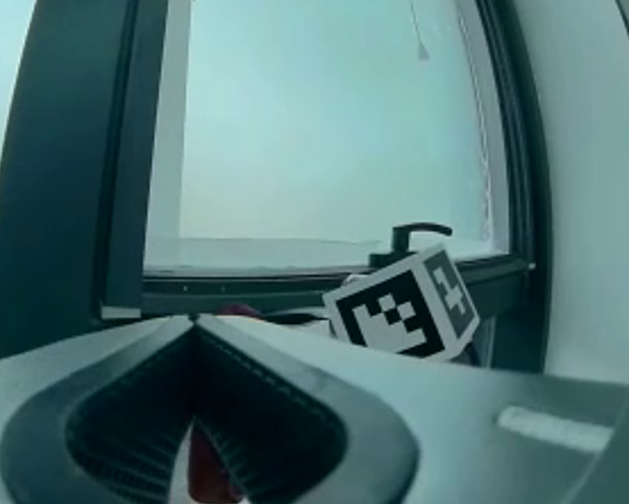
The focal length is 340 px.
Which is more close to camera, the spot at (366, 82) or the spot at (3, 234)?
The spot at (3, 234).
Which is more close to camera, the spot at (76, 26) or the spot at (468, 253)?
The spot at (76, 26).
Is the spot at (362, 343) less than 10 centimetres from the camera? Yes or no?
No.
how far the spot at (3, 234) from the spot at (366, 82)
55.2 centimetres.
How far off is the spot at (457, 316) from whoever took this picture?
23.7 centimetres.
How far apart are the spot at (457, 316) and the spot at (362, 343) in real space, point to point?
6.3 centimetres.
The spot at (121, 239) — depth?
25.1 centimetres.
What's the as-the-crow-flies distance from the spot at (468, 253) to the spot at (121, 239)?
68.6 centimetres.
